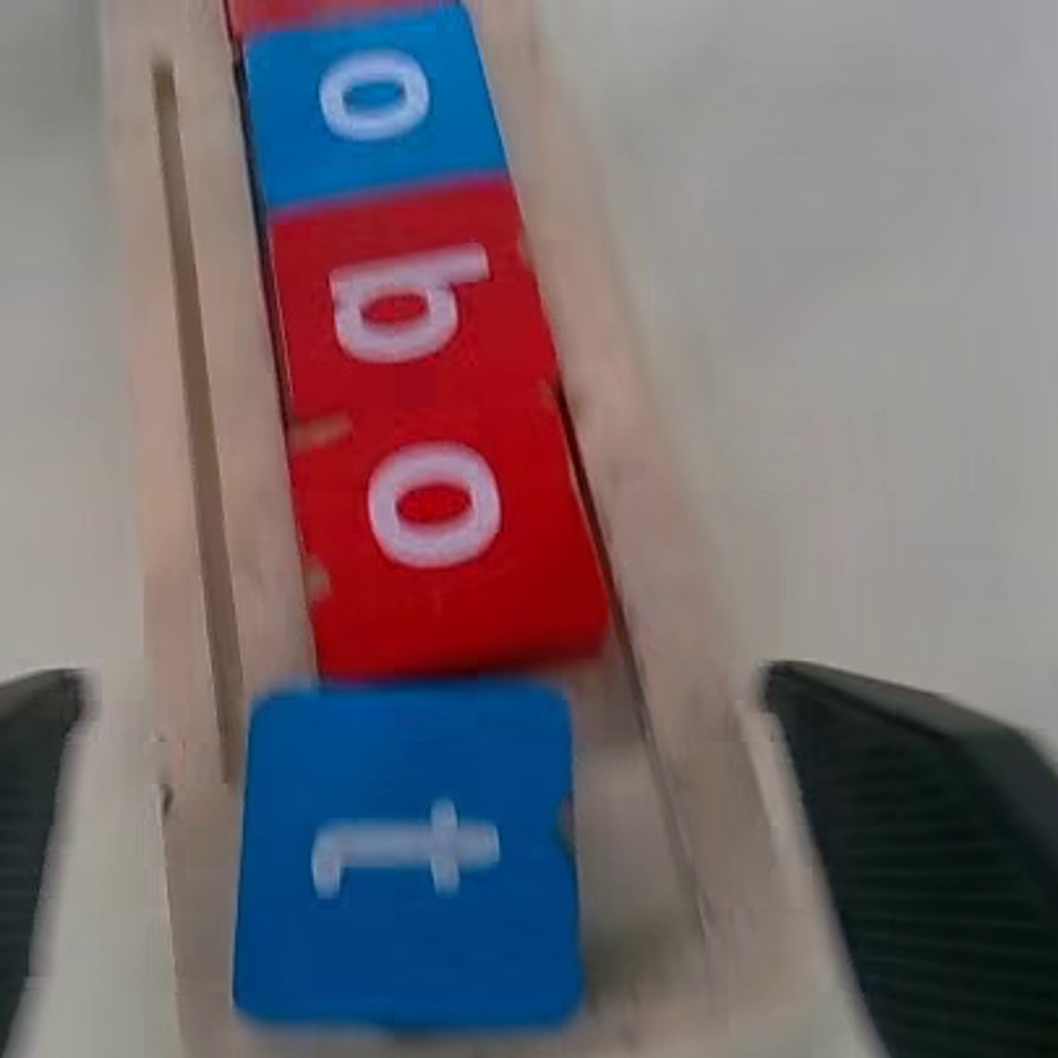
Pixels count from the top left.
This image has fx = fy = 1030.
How wide is the red block near 408,296 from the gripper's point of view, in millimetres? 30 mm.
Do you think the blue block near 408,892 or the red block near 408,296 is closer to the camera? The blue block.
I need the width of the blue block near 408,892. I need it in millimetres. 30 mm.
